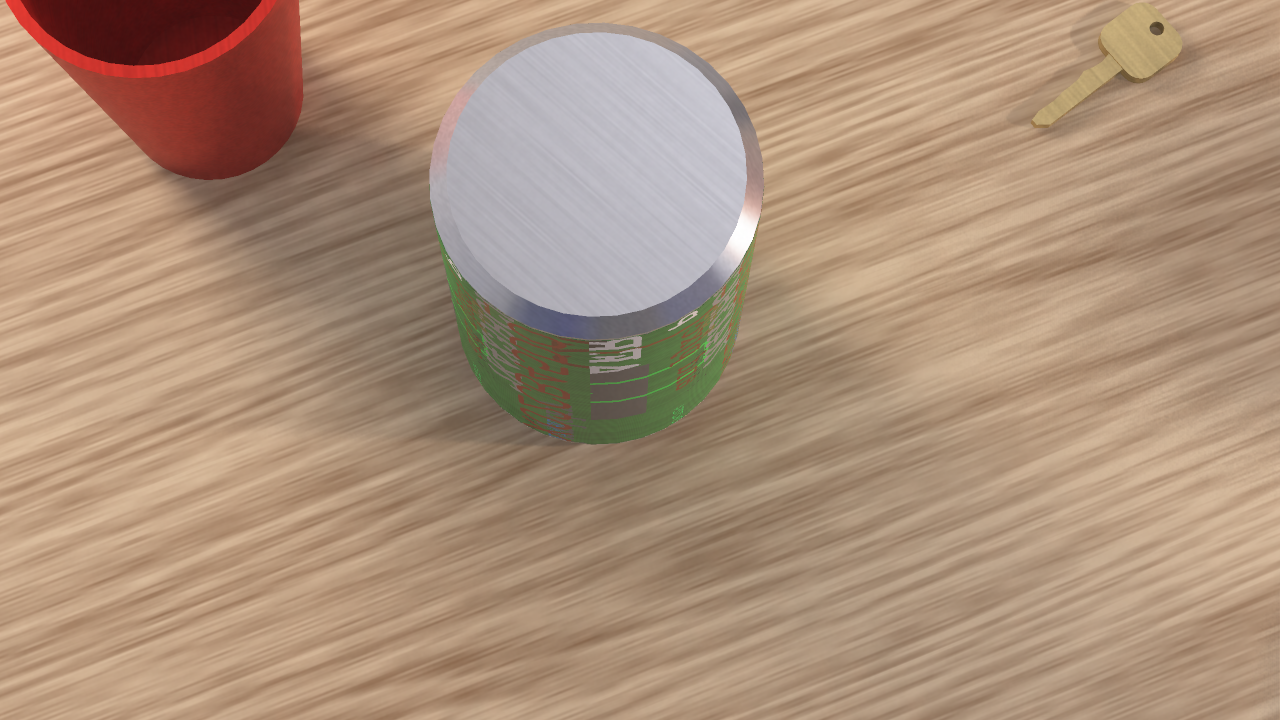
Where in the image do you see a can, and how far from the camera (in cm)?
(597, 228), 52.3 cm

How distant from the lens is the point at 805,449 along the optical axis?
62.4cm

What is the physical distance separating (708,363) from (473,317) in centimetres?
6.5

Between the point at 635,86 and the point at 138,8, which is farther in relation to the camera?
the point at 138,8

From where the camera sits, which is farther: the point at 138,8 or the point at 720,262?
the point at 138,8

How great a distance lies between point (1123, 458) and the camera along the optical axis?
24.59 inches

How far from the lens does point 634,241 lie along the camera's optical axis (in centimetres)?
52.3

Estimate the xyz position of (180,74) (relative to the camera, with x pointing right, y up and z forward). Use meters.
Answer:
(-0.104, 0.065, 0.545)

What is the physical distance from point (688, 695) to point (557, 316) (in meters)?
0.133

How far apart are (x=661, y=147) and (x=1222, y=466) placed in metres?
0.190

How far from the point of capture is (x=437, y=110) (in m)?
0.647

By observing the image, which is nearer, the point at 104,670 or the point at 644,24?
the point at 104,670

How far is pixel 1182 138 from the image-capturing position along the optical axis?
648 mm

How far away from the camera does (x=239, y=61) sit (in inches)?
21.89

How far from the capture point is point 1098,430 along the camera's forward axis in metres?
0.627

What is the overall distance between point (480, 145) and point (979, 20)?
18.6 cm

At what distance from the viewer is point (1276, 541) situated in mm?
620

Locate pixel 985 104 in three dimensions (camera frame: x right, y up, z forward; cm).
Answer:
(9.3, 6.9, 65.0)
